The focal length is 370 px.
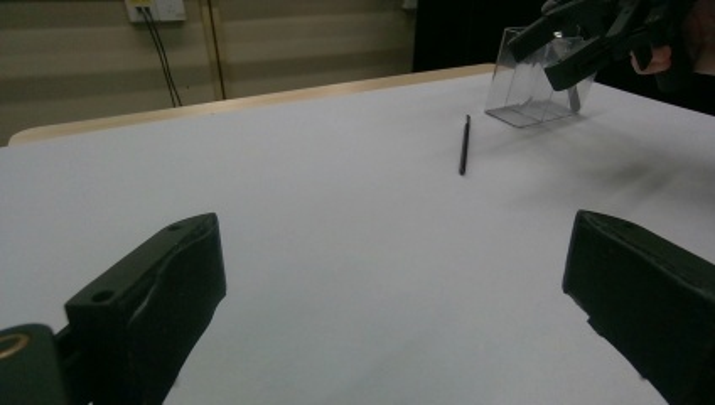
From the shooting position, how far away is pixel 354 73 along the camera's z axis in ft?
5.662

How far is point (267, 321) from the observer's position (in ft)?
0.651

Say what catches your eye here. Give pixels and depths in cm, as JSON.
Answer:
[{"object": "box", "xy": [528, 93], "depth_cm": 41.7}, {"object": "pen", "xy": [464, 147], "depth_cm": 37.6}]

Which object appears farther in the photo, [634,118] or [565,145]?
[634,118]

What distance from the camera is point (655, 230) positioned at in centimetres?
28.6

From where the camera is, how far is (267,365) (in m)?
0.178

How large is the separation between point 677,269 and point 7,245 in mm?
328

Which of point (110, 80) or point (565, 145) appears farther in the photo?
point (110, 80)

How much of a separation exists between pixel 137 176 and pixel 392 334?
0.248 m

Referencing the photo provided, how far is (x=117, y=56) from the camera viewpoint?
1.183 meters

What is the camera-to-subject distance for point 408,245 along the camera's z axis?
0.255m

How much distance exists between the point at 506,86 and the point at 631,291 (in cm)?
41.1

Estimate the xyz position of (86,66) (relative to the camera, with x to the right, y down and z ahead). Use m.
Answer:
(-0.860, -0.433, 1.150)

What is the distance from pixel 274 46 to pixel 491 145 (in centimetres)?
131.4

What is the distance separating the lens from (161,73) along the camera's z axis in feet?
4.198

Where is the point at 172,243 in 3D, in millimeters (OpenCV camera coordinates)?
(-37, 8, 72)

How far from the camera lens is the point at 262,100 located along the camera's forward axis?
517 millimetres
